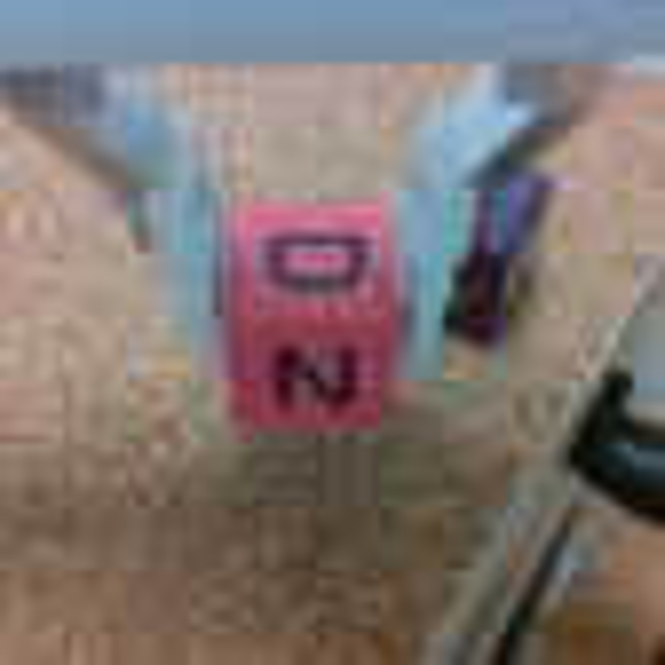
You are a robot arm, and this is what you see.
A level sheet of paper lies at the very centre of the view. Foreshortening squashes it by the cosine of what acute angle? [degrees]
41
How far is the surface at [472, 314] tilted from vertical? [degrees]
1
